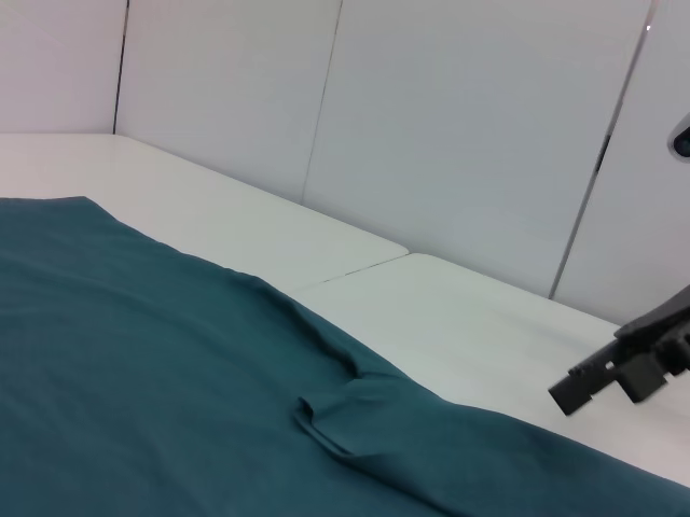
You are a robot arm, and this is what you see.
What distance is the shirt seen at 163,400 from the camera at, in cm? 39.3 centimetres
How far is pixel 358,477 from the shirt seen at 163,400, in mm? 124 millimetres
